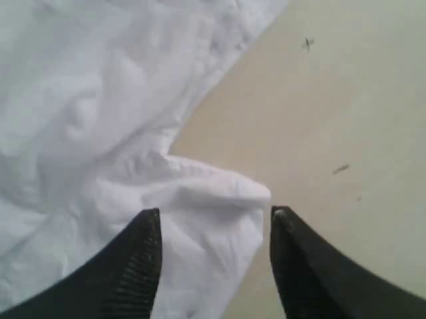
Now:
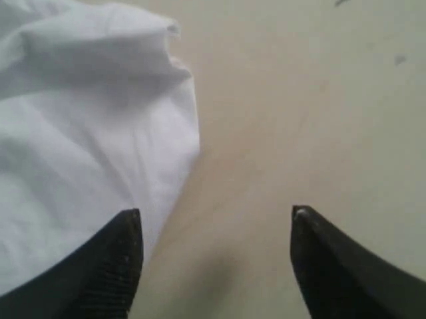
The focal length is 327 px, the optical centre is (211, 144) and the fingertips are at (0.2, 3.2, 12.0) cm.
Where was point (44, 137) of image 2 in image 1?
[175, 237]
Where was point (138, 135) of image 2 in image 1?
[231, 237]
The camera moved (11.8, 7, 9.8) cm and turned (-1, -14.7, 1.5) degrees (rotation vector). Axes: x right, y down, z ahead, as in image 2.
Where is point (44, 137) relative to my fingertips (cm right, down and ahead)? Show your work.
Same point in image 1: (175, 237)
Lens distortion: small
Without the rotation = (175, 237) rotated by (1, 14.7, -1.5) degrees = (262, 231)
Disparity in x = 262 − 44 = 218 px
Pixels from centre = 262 − 211 = 51 px
Depth = (focal length × move right − pixels from centre × move ahead) ÷ disparity = (327 × 11.8 − 51 × 9.8) ÷ 218 = (3858.6 − 499.8) ÷ 218 = 3358.8 ÷ 218 = 15.4 cm
Right of the camera = (x − centre x) × depth ÷ focal length = (44 − 211) × 15.4 ÷ 327 = -7.9 cm
Down from the camera = (y − centre y) × depth ÷ focal length = (137 − 144) × 15.4 ÷ 327 = -0.3 cm
Offset = (right, down, depth) − fingertips = (-7.9, -0.3, 15.4) − (0.2, 3.2, 12.0) = (-8.1, -3.5, 3.4) cm
Between the fingers? no
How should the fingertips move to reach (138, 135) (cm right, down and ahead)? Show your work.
Same point in image 1: (231, 237)
Lens distortion: small
Without the rotation = (231, 237) rotated by (1, 14.7, -1.5) degrees = (321, 234)
Disparity in x = 321 − 138 = 183 px
Pixels from centre = 321 − 211 = 110 px
Depth = (focal length × move right − pixels from centre × move ahead) ÷ disparity = (327 × 11.8 − 110 × 9.8) ÷ 183 = (3858.6 − 1078) ÷ 183 = 2780.6 ÷ 183 = 15.2 cm
Right of the camera = (x − centre x) × depth ÷ focal length = (138 − 211) × 15.2 ÷ 327 = -3.4 cm
Down from the camera = (y − centre y) × depth ÷ focal length = (135 − 144) × 15.2 ÷ 327 = -0.4 cm
Offset = (right, down, depth) − fingertips = (-3.4, -0.4, 15.2) − (0.2, 3.2, 12.0) = (-3.6, -3.6, 3.2) cm
Between the fingers? no
